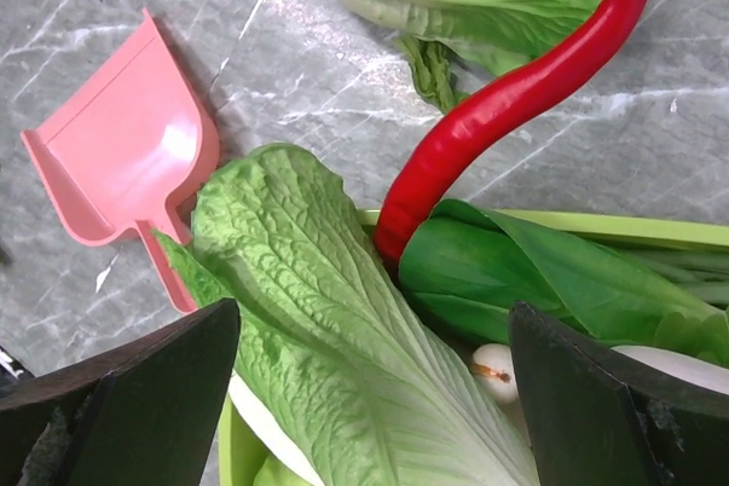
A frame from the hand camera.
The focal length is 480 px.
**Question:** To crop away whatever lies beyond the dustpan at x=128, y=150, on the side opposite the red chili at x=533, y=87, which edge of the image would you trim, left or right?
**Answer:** left

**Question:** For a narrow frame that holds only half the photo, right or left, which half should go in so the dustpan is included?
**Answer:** left

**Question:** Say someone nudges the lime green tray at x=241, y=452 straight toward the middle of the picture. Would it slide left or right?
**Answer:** right

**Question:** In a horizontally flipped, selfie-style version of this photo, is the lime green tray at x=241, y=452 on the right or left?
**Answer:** right

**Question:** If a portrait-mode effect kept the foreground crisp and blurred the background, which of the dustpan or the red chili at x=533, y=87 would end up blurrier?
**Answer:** the dustpan

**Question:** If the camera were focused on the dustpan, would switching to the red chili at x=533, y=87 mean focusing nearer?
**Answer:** yes

